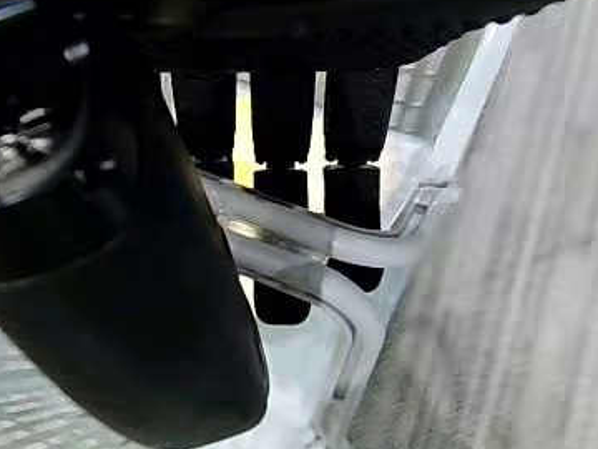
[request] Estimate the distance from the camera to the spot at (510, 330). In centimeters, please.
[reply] Approx. 58.1 centimetres.
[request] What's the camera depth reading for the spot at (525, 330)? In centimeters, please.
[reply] Approx. 58.0 centimetres.
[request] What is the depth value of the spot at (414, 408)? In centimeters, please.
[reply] Approx. 56.8 centimetres.
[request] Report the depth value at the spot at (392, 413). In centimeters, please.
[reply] Approx. 56.8 centimetres.
